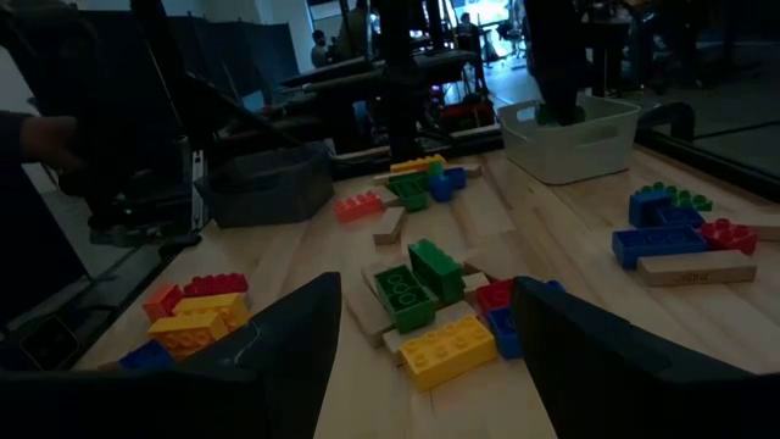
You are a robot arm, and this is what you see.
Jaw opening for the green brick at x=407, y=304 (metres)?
about 0.03 meters
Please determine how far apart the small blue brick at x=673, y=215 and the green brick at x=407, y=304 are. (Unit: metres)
about 0.27 meters
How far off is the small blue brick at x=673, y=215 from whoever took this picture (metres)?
about 0.37 meters
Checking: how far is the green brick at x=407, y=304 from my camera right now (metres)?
about 0.31 meters
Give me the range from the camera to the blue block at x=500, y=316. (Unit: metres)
about 0.30 meters
